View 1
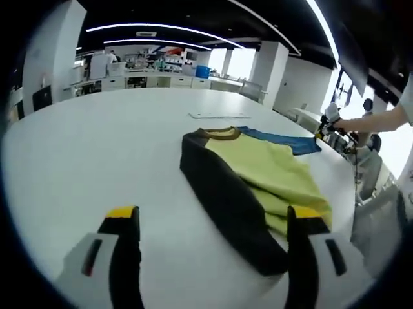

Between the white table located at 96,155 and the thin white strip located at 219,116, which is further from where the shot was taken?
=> The thin white strip
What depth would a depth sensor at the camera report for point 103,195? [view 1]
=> About 5.8 inches
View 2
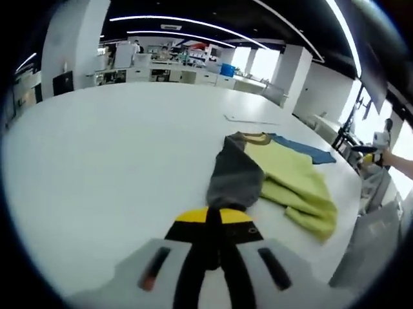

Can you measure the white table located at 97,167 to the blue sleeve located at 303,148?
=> About 26.4 inches
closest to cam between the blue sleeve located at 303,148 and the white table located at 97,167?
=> The white table
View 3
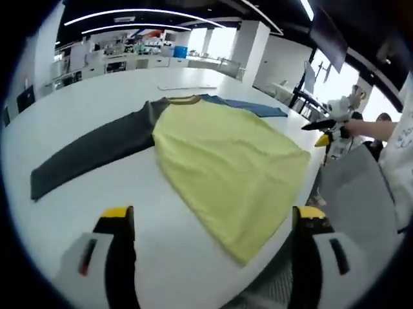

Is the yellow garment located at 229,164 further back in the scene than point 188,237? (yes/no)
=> Yes
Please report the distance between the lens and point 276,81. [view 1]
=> About 152.5 inches
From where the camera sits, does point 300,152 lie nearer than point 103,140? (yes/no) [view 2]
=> No
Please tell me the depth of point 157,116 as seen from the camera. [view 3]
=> About 12.3 inches
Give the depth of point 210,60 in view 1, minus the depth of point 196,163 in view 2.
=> 236.4 inches
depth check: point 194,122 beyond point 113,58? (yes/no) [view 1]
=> No
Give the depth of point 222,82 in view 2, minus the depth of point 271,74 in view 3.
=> -74.7 inches
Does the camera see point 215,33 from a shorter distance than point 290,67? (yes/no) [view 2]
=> No
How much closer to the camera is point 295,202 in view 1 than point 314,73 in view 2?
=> 127.6 inches
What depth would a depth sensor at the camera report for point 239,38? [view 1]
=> About 164.7 inches
